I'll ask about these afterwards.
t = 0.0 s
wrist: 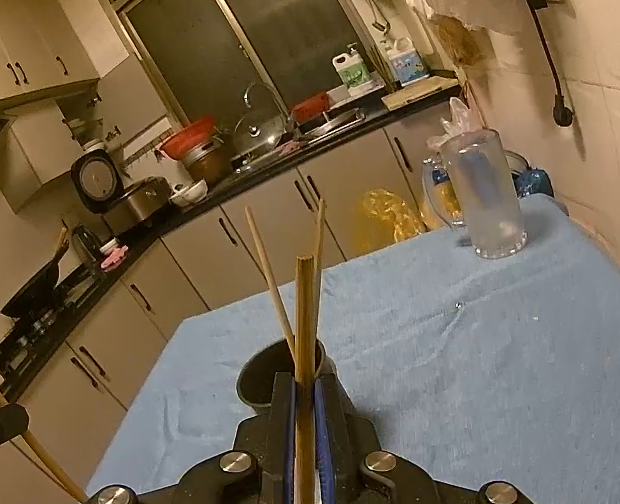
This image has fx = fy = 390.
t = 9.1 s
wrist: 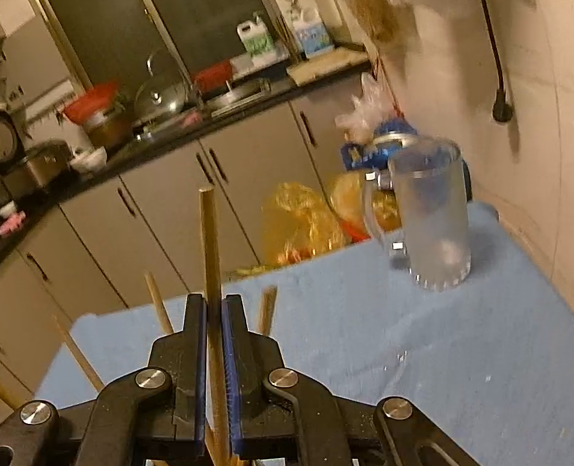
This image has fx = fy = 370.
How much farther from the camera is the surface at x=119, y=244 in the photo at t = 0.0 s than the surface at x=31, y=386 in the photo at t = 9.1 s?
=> 0.75 m
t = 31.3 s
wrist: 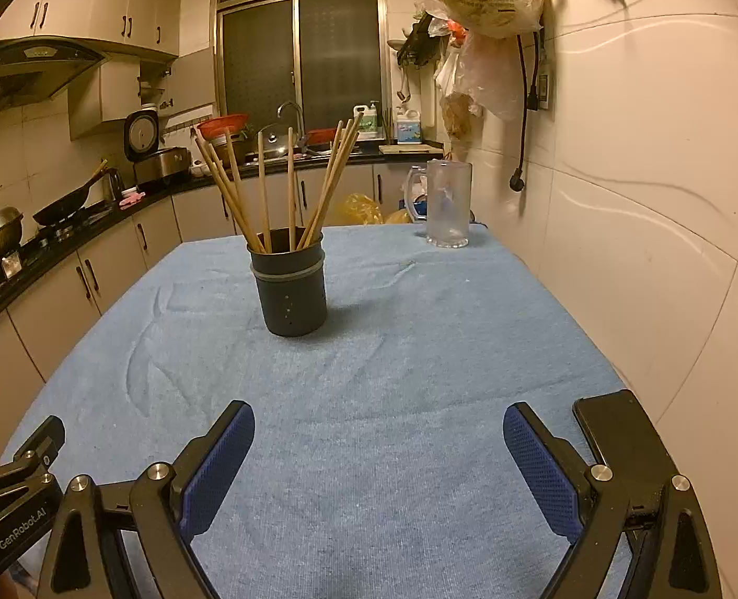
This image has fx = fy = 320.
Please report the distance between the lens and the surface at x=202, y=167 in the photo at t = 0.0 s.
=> 1.86 m
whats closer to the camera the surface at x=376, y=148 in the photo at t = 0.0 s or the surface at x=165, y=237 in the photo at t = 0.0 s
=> The surface at x=376, y=148 in the photo at t = 0.0 s
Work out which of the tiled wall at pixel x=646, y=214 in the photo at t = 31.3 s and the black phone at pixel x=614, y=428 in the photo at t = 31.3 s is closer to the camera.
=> The black phone
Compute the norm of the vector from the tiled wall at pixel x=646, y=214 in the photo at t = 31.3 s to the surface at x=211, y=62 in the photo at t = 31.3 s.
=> 2.33 m
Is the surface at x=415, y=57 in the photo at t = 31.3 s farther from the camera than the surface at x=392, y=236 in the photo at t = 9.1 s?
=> Yes
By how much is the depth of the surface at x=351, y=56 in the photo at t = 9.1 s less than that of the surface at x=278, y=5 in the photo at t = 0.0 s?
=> 0.49 m
